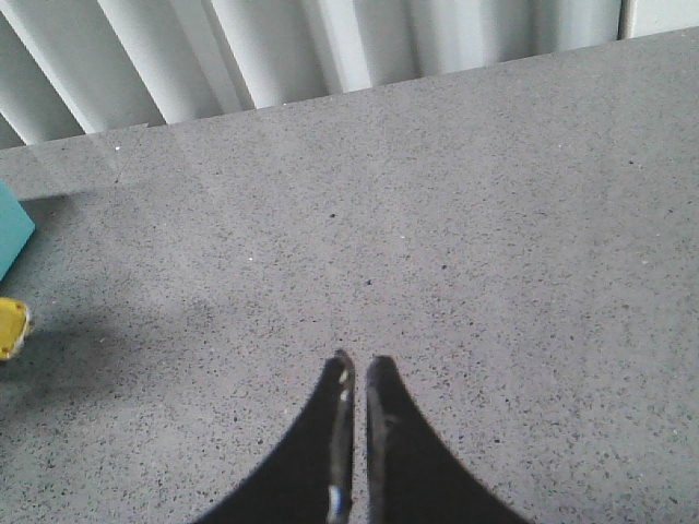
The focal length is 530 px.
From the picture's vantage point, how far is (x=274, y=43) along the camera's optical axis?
2.026 ft

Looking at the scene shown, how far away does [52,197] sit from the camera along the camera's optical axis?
2.054 ft

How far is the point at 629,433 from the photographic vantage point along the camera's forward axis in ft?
0.98

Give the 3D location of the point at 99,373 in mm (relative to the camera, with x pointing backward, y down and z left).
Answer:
(-422, 97, 199)

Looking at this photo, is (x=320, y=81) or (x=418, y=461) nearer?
(x=418, y=461)

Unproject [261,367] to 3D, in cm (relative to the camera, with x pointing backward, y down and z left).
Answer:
(-38.9, 8.5, 6.7)

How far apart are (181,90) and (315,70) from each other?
17.1cm

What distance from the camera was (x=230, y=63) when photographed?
638 millimetres

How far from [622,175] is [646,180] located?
0.059ft

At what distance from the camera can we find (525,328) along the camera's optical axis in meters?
0.36

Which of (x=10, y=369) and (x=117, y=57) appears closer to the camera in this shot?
(x=10, y=369)

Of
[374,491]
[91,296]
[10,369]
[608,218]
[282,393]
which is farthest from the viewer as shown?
[91,296]

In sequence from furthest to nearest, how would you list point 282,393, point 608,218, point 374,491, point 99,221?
point 99,221 > point 608,218 > point 282,393 > point 374,491

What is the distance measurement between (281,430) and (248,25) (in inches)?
17.84

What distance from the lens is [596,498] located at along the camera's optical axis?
0.918 ft

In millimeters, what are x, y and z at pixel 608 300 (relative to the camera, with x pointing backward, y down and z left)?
(-358, 33, -169)

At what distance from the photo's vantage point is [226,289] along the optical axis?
453mm

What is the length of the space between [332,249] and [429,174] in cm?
11.9

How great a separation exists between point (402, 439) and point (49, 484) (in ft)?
1.24

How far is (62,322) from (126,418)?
0.453ft

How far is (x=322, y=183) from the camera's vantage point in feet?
1.72

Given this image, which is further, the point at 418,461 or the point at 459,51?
the point at 459,51

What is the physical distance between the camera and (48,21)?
0.62 m
